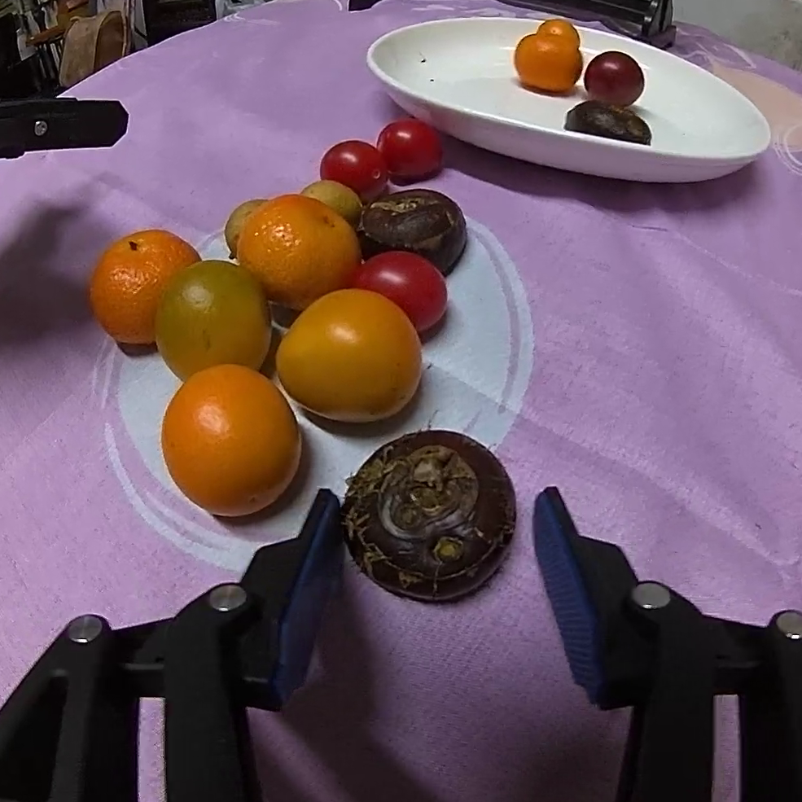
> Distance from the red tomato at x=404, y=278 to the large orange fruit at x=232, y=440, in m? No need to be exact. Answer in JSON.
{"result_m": 0.07}
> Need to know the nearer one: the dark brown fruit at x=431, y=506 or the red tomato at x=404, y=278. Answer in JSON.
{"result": "dark brown fruit"}
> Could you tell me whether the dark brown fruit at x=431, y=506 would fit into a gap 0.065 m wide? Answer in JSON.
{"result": true}
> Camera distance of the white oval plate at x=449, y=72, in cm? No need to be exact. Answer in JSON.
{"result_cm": 30}
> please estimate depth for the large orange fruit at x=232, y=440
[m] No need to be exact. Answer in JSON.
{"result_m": 0.11}
